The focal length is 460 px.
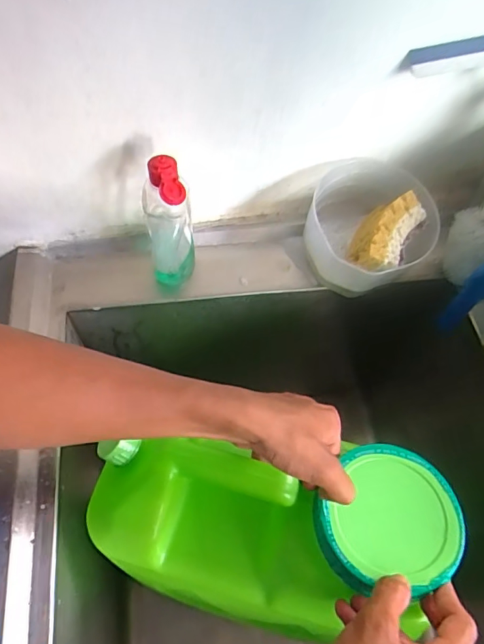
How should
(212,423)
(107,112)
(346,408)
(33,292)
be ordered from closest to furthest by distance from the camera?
(212,423) < (107,112) < (33,292) < (346,408)

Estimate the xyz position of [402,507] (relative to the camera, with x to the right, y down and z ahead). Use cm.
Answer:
(13.4, 15.5, 38.7)

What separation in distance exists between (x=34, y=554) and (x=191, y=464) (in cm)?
14.9

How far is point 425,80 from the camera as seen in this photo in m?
0.465

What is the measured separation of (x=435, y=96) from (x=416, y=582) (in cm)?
46.7

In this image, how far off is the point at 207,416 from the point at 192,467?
91 millimetres

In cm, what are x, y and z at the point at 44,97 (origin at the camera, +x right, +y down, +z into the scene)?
(-17.5, -19.9, 41.1)

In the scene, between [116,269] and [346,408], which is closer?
[116,269]

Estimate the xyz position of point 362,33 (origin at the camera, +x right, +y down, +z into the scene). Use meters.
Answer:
(0.102, -0.245, 0.393)

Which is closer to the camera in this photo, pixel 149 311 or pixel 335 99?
pixel 335 99

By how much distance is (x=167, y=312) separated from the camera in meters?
0.543

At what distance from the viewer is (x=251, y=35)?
34.7 cm

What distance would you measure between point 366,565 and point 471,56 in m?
0.473

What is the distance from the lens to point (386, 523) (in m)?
0.379

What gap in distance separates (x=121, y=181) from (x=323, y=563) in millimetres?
413

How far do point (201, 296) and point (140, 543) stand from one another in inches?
10.24

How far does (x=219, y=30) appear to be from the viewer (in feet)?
1.094

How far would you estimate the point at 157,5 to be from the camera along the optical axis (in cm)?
30.4

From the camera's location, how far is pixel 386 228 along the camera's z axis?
50.1 cm

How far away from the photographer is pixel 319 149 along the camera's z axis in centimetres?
53.7

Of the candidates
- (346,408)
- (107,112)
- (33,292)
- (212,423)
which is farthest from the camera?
(346,408)

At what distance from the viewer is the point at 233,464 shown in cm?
40.1

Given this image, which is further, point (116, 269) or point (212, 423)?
point (116, 269)
